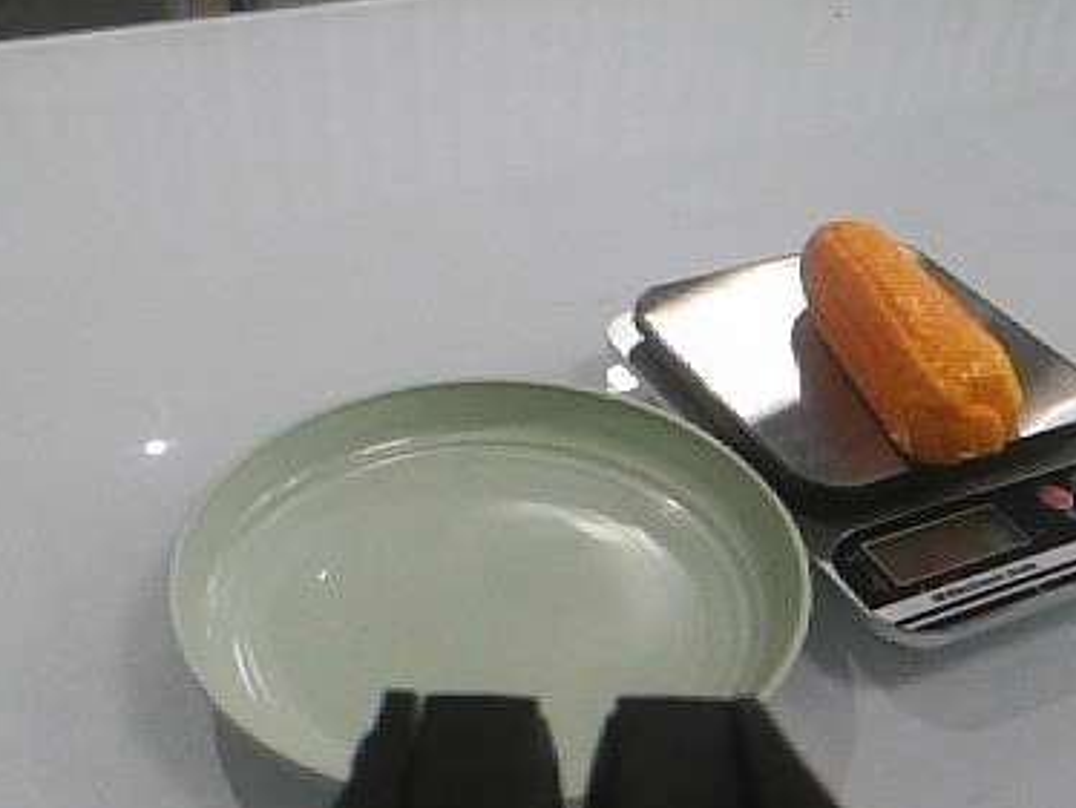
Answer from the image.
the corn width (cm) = 4.3
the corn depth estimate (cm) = 45.8
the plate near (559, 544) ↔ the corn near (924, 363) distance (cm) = 13.5
